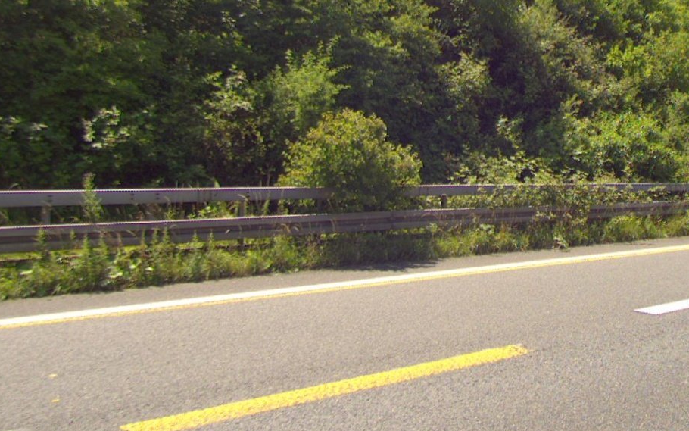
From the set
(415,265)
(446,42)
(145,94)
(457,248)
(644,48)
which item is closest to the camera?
(415,265)

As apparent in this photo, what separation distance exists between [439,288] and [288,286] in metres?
1.92

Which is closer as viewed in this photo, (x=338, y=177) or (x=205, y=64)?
(x=338, y=177)

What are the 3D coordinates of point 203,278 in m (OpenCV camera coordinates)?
(-1.86, 0.80, 10.63)

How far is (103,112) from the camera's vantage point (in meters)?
14.8

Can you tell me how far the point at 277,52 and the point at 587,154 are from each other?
7556 millimetres

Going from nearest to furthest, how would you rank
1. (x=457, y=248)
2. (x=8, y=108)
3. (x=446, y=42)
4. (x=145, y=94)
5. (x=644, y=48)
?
(x=457, y=248) < (x=8, y=108) < (x=145, y=94) < (x=446, y=42) < (x=644, y=48)

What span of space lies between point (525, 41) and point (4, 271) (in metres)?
14.3

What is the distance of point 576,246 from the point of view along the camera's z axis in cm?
1400

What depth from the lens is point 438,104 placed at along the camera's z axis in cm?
1826

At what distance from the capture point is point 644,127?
59.9 feet

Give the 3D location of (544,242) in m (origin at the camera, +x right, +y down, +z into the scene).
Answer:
(3.87, 0.53, 14.17)

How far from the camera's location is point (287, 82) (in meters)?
15.3

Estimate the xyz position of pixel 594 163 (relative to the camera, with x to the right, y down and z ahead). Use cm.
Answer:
(609, -119, 1761)

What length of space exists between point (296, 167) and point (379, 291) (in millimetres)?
4190

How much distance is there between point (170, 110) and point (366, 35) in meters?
4.42

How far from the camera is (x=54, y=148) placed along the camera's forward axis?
15.3 m

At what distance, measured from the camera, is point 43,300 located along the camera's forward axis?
9298mm

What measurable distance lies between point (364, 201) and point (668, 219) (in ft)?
28.4

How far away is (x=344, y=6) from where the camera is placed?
16.8m

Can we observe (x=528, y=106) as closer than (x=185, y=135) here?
No

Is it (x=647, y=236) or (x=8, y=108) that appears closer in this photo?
(x=8, y=108)

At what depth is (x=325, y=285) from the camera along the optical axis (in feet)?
32.4
